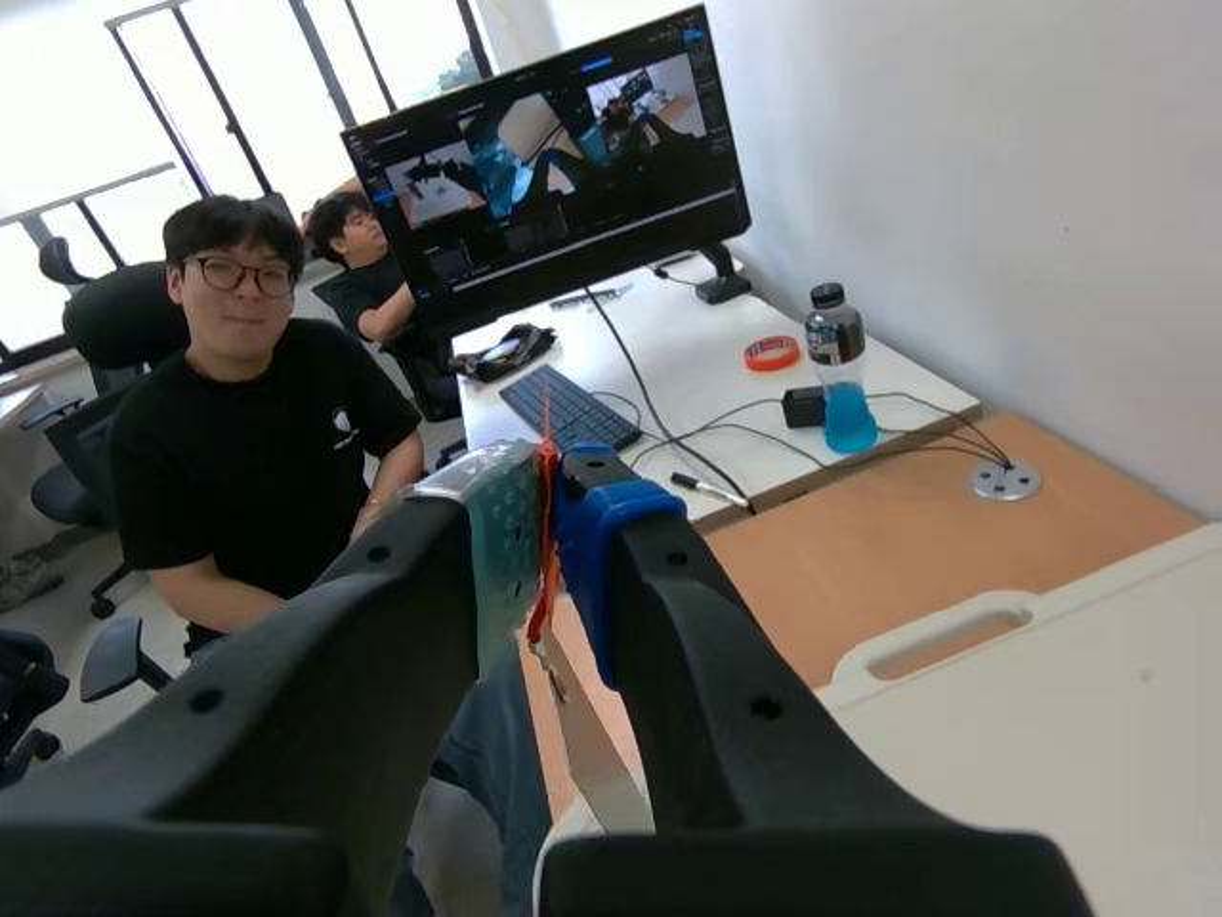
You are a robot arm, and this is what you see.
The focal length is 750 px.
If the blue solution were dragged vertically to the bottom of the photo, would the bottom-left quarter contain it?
No
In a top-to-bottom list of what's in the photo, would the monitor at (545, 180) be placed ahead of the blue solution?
Yes
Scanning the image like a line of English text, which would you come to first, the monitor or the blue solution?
The monitor
